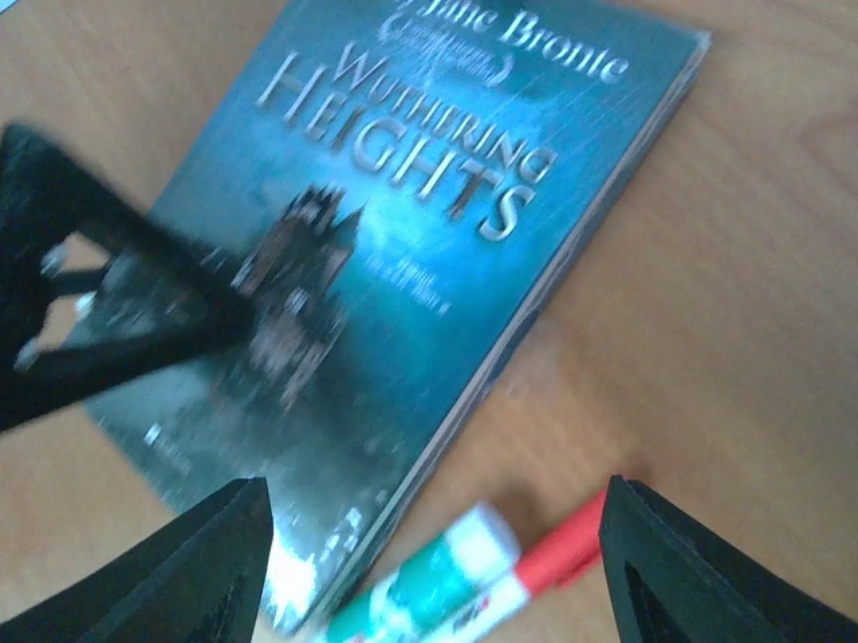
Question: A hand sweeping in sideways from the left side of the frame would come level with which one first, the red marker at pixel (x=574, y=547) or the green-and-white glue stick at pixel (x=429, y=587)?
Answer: The green-and-white glue stick

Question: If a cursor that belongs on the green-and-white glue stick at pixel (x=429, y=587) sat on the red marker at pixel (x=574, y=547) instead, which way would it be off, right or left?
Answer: Right

